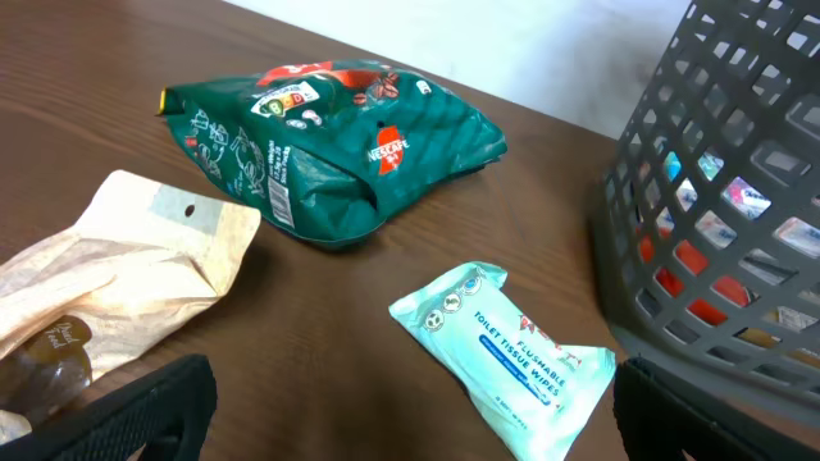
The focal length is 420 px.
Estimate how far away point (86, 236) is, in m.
0.254
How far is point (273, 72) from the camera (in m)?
0.316
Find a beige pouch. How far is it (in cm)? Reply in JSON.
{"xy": [112, 282], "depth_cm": 19.2}
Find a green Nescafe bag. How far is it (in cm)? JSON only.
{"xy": [326, 140], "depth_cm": 27.6}
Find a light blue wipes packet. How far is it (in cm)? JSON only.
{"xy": [536, 382], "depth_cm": 22.0}
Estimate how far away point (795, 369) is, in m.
0.257
